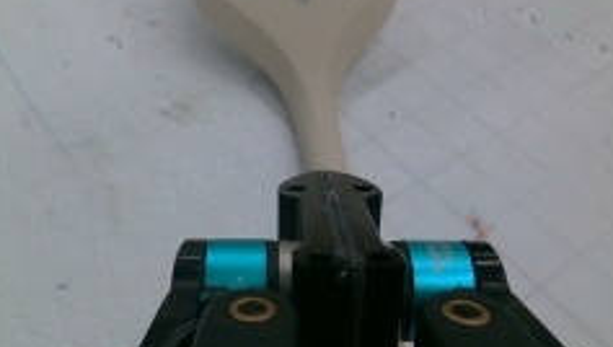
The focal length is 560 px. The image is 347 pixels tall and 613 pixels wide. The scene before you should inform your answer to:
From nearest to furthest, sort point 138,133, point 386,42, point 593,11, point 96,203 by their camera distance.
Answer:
point 96,203
point 138,133
point 386,42
point 593,11

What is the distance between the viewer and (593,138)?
20.5 cm

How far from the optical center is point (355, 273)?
75mm

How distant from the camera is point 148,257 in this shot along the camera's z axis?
0.16m

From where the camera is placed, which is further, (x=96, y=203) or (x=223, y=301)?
(x=96, y=203)

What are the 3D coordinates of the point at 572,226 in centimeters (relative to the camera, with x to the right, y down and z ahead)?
(8.2, 1.6, 17.8)

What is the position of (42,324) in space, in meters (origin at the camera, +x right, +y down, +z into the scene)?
(-0.069, 0.040, 0.141)

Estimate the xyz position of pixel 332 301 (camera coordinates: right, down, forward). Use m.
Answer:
(0.003, 0.017, 0.076)

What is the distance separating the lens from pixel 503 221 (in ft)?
0.58

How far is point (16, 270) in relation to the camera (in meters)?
0.15

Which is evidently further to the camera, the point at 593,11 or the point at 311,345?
the point at 593,11

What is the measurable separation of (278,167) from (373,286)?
0.11 metres

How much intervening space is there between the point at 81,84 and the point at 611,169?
0.19 metres

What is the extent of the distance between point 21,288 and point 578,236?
163 millimetres

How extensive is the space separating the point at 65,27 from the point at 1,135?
0.06 metres

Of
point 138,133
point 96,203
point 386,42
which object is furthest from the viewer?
point 386,42

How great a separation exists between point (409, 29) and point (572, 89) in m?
0.07

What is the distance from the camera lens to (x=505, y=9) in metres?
0.26

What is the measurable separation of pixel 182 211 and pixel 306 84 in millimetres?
63

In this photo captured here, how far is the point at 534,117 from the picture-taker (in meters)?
0.21

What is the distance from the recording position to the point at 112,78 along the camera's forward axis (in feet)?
0.68

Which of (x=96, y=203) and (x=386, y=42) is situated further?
(x=386, y=42)

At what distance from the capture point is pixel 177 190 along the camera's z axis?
17.4cm
